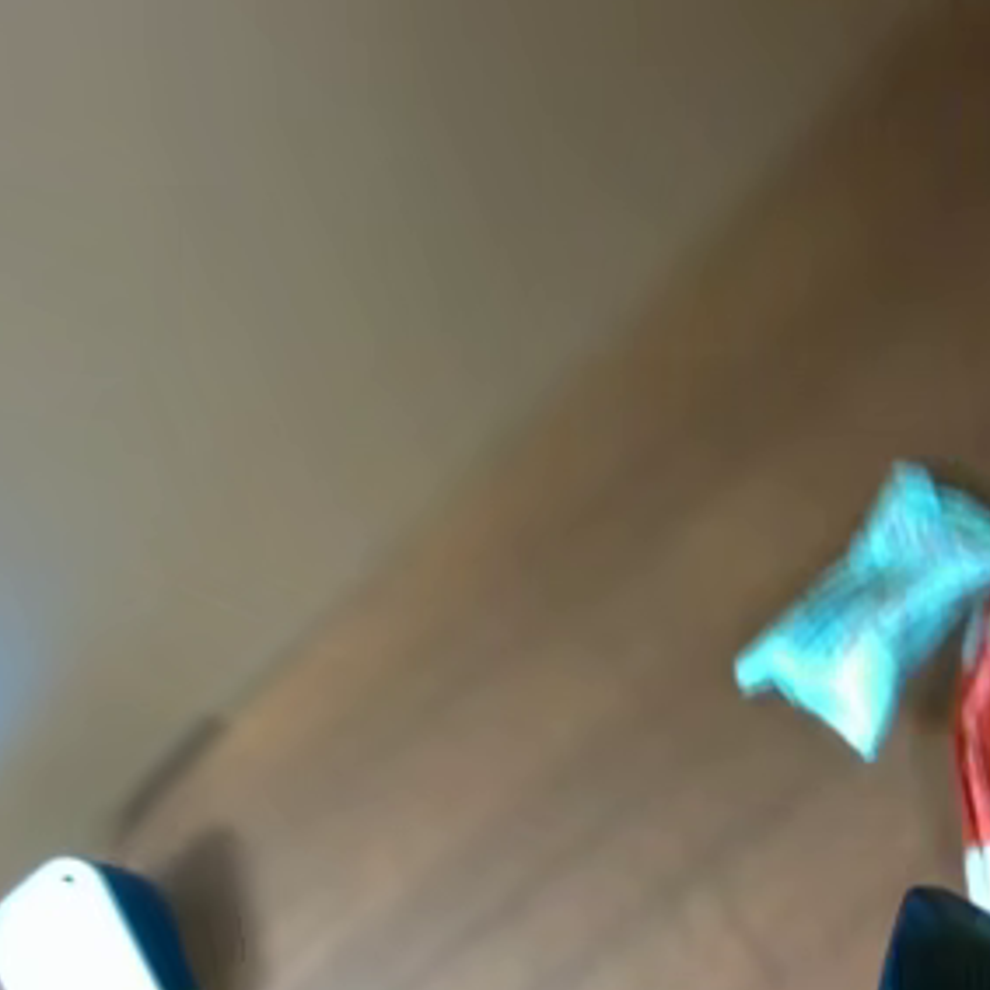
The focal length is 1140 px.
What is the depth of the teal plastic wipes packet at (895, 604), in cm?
51.4
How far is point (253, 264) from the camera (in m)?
0.580
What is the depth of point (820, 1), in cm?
64.0
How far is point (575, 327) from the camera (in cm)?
70.4
